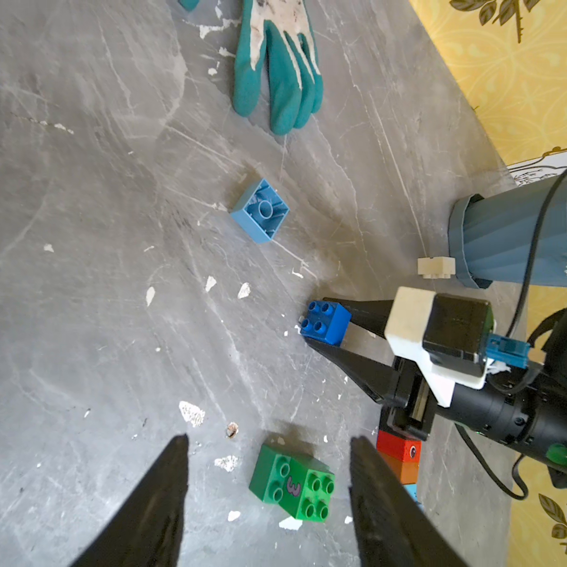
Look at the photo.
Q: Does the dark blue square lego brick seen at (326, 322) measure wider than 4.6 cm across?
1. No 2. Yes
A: 1
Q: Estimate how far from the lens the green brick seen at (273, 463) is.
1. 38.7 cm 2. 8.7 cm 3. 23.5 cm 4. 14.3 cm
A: 3
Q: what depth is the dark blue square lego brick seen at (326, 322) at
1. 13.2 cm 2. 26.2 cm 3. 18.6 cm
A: 2
